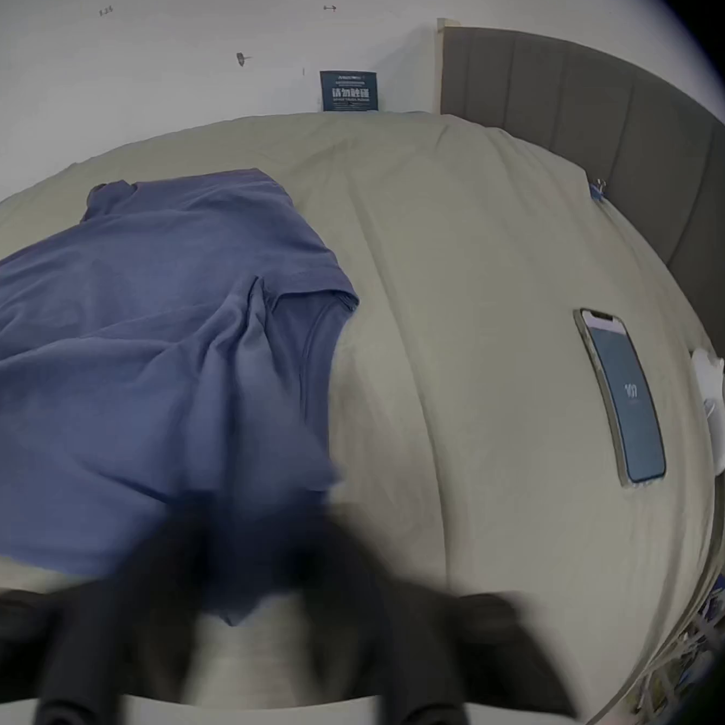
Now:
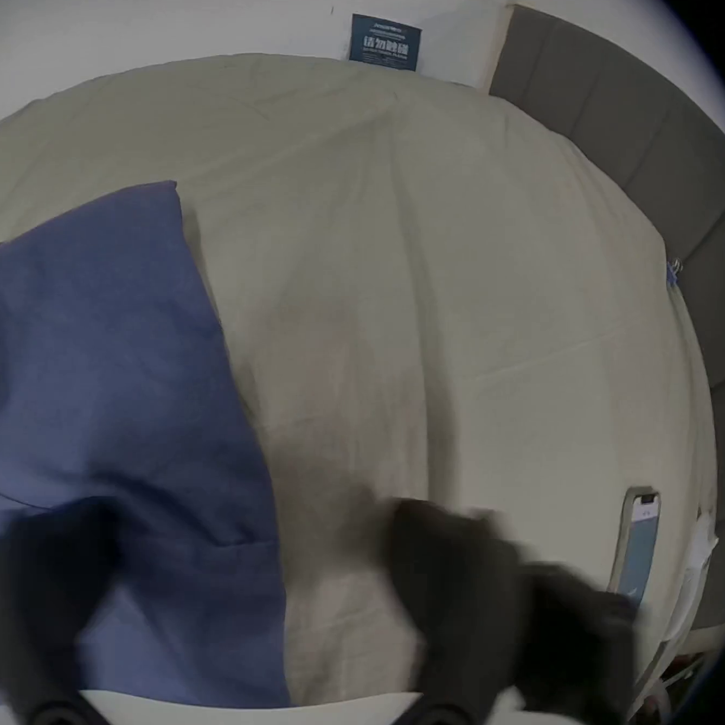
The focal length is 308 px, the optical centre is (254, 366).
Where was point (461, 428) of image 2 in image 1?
[393, 262]
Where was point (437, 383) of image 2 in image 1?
[375, 247]
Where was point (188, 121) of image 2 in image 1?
[223, 168]
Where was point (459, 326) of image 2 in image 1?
[385, 228]
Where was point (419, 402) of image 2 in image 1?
[366, 254]
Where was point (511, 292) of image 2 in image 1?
[421, 213]
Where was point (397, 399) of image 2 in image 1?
[354, 254]
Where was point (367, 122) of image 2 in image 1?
[331, 152]
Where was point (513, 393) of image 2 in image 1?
[425, 250]
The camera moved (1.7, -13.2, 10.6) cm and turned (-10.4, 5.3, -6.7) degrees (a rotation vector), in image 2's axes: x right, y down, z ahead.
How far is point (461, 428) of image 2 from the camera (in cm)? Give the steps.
In image 1: (393, 262)
Lens distortion: too large to triangulate
Estimated depth ≈ 10.3 cm
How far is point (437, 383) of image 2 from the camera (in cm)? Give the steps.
In image 1: (375, 247)
Lens distortion: too large to triangulate
Estimated depth ≈ 11.0 cm
